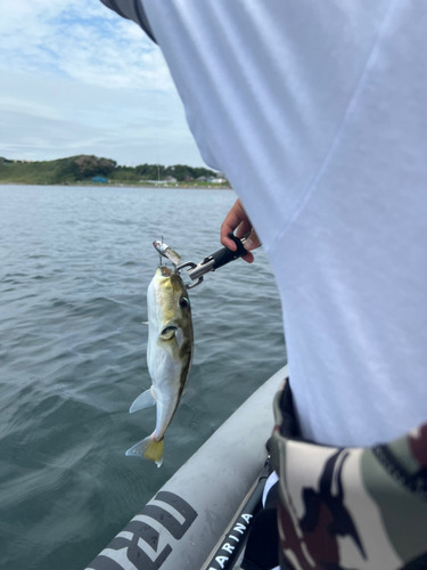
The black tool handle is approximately 21 mm in width.
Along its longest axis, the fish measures 256 mm.
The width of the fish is 57 mm.
